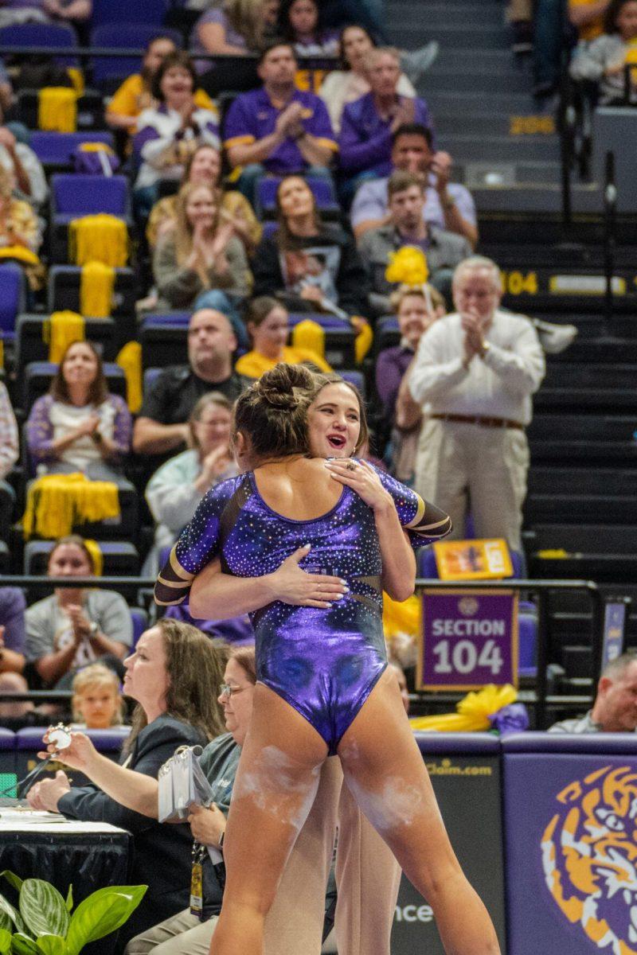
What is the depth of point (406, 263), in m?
17.750
